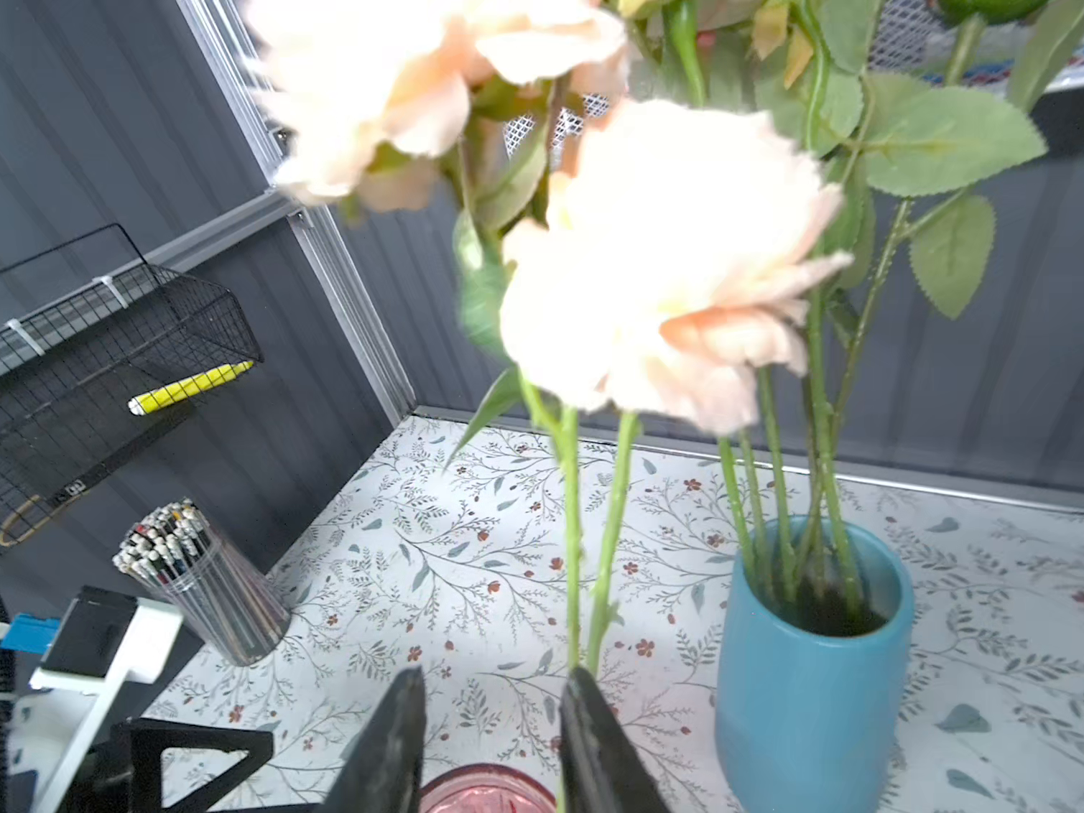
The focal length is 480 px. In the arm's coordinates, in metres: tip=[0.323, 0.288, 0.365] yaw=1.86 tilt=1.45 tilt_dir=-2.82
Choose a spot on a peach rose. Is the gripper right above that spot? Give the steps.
Peach rose: pixel (661, 282)
Going straight down, the gripper lands: below the picture
Gap right in the picture ≈ 0.046 m
Gap up in the picture ≈ 0.030 m
Picture right, in the arm's axes = (cos(yaw), sin(yaw)) = (cos(1.86), sin(1.86)) = (-0.285, 0.958)
Picture up, in the arm's axes = (-sin(yaw), cos(yaw)) = (-0.958, -0.285)
Move = gap right * picture right + gap up * picture up = 0.046 * (-0.285, 0.958) + 0.030 * (-0.958, -0.285) = (-0.042, 0.036) m
New position = tip + move = (0.323, 0.288) + (-0.042, 0.036) = (0.281, 0.324) m
Length of the move = sqrt((-0.042)^2 + 0.036^2) = 0.055 m
Lined up (within 0.02 m)? 0.055 >= 0.02, so no
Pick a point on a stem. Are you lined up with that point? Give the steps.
Stem: pixel (790, 584)
Going straight down, the gripper lands: below the picture
Gap right in the picture ≈ 0.110 m
Gap up in the picture ≈ 0.113 m
Picture right, in the arm's axes = (cos(yaw), sin(yaw)) = (cos(1.86), sin(1.86)) = (-0.285, 0.958)
Picture up, in the arm's axes = (-sin(yaw), cos(yaw)) = (-0.958, -0.285)
Move = gap right * picture right + gap up * picture up = 0.110 * (-0.285, 0.958) + 0.113 * (-0.958, -0.285) = (-0.140, 0.073) m
New position = tip + move = (0.323, 0.288) + (-0.140, 0.073) = (0.183, 0.361) m
Length of the move = sqrt((-0.140)^2 + 0.073^2) = 0.158 m
Lined up (within 0.02 m)? 0.158 >= 0.02, so no
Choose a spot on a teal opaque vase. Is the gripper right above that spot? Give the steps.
Teal opaque vase: pixel (809, 692)
Going straight down, the gripper lands: below the picture
Gap right in the picture ≈ 0.098 m
Gap up in the picture ≈ 0.071 m
Picture right, in the arm's axes = (cos(yaw), sin(yaw)) = (cos(1.86), sin(1.86)) = (-0.285, 0.958)
Picture up, in the arm's axes = (-sin(yaw), cos(yaw)) = (-0.958, -0.285)
Move = gap right * picture right + gap up * picture up = 0.098 * (-0.285, 0.958) + 0.071 * (-0.958, -0.285) = (-0.096, 0.074) m
New position = tip + move = (0.323, 0.288) + (-0.096, 0.074) = (0.227, 0.362) m
Length of the move = sqrt((-0.096)^2 + 0.074^2) = 0.121 m
Lined up (within 0.02 m)? 0.121 >= 0.02, so no
